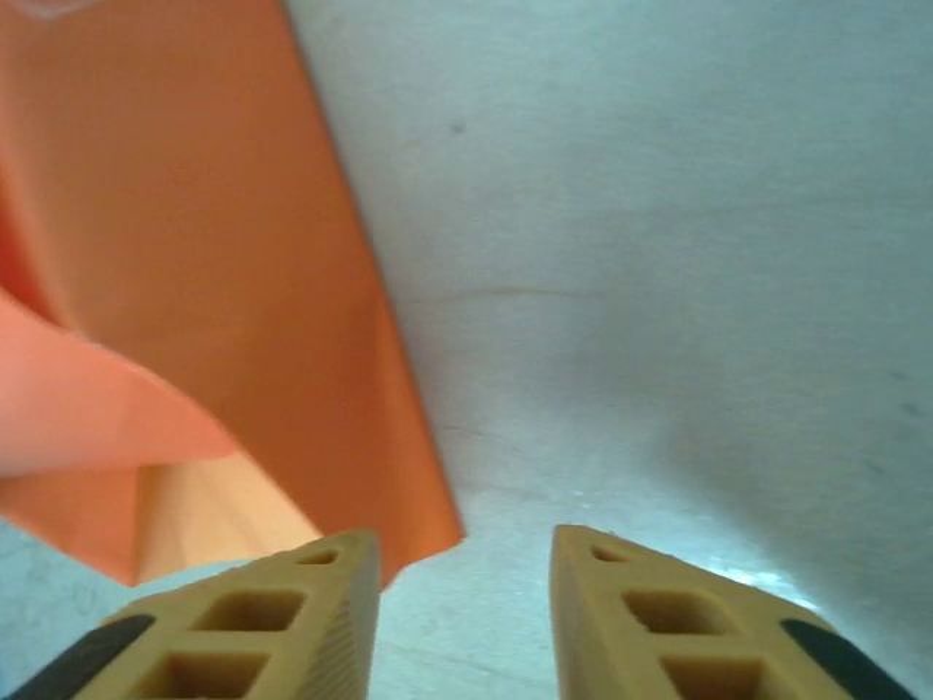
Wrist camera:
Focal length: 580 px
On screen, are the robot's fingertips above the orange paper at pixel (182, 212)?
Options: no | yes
no
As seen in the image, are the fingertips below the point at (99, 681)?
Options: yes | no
no
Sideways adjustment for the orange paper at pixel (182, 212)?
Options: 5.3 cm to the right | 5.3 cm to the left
5.3 cm to the left
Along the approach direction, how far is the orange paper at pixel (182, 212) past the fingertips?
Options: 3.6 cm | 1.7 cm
3.6 cm
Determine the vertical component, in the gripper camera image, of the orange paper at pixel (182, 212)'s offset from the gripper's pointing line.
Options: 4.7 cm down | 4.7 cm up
4.7 cm up
